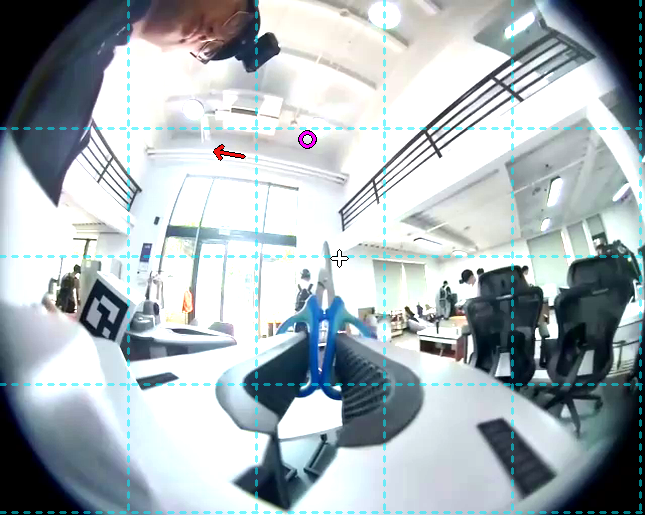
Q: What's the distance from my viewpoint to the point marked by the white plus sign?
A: approx. 4.32 m
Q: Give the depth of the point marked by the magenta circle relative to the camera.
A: approx. 4.12 m
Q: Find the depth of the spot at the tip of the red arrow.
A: approx. 3.05 m
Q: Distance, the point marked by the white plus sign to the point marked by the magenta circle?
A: approx. 3.92 m
